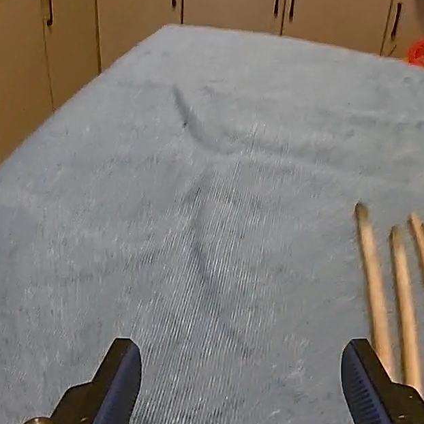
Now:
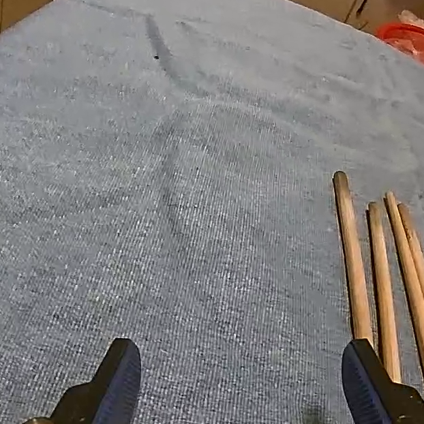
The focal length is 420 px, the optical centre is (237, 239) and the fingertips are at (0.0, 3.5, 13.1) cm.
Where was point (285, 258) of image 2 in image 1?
[306, 289]
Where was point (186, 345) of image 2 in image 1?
[214, 374]
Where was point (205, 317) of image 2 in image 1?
[231, 349]
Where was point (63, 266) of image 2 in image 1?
[108, 318]
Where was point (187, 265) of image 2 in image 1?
[215, 306]
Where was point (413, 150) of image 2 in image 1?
out of view
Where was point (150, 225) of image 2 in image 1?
[182, 276]
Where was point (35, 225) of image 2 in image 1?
[84, 286]
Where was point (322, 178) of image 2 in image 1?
[344, 211]
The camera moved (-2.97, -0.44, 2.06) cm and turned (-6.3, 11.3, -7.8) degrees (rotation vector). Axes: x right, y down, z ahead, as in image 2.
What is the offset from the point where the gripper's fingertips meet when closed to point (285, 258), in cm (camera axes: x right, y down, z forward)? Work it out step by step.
In image 1: (306, 289)
Lens distortion: small
With the camera's turn undone = (306, 289) rotated by (6.3, -11.3, 7.8) degrees = (218, 245)
Shift in x = 218 − 285 = -67 px
Pixels from centre = 218 − 237 = -19 px
Depth = (focal length × move right − pixels from centre × move ahead) / shift = (420 × (-2.97) − (-19) × 2.06) / (-67) = (-1247.4 − (-39.14)) / (-67) = -1208.26 / (-67) = 18.0 cm
Right of the camera = (x − centre x) × depth / focal length = (285 − 237) × 18.0 / 420 = 2.1 cm
Down from the camera = (y − centre y) × depth / focal length = (258 − 239) × 18.0 / 420 = 0.8 cm
From the fingertips = (right, down, depth) − fingertips = (2.1, 0.8, 18.0) − (0.0, 3.5, 13.1) = (2.1, -2.7, 4.9) cm
Between the fingers? no
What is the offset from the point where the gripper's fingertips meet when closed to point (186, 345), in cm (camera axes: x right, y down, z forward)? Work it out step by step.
In image 1: (214, 374)
Lens distortion: small
With the camera's turn undone = (214, 374) rotated by (6.3, -11.3, 7.8) degrees = (116, 318)
Shift in x = 116 − 186 = -70 px
Pixels from centre = 116 − 237 = -121 px
Depth = (focal length × move right − pixels from centre × move ahead) / shift = (420 × (-2.97) − (-121) × 2.06) / (-70) = (-1247.4 − (-249.26)) / (-70) = -998.14 / (-70) = 14.3 cm
Right of the camera = (x − centre x) × depth / focal length = (186 − 237) × 14.3 / 420 = -1.7 cm
Down from the camera = (y − centre y) × depth / focal length = (345 − 239) × 14.3 / 420 = 3.6 cm
From the fingertips = (right, down, depth) − fingertips = (-1.7, 3.6, 14.3) − (0.0, 3.5, 13.1) = (-1.7, 0.1, 1.2) cm
Between the fingers? maybe
